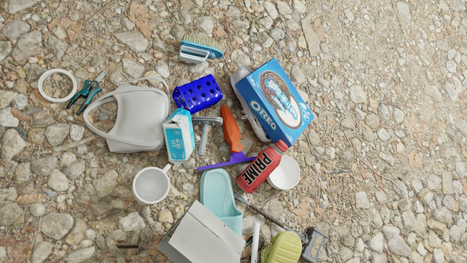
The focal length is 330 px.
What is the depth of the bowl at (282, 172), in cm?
102.0
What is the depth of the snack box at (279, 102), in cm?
101.8
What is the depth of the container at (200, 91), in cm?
97.4
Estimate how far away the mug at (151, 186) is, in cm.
87.6
